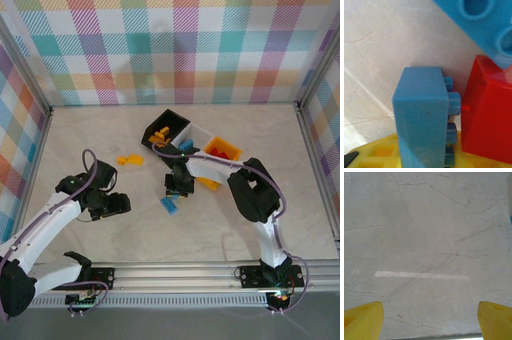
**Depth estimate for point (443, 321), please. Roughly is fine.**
~0.23 metres.

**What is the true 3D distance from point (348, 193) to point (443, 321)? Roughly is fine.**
~0.23 metres.

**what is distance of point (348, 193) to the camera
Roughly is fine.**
~0.15 metres.

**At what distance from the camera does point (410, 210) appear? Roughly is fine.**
~0.17 metres.

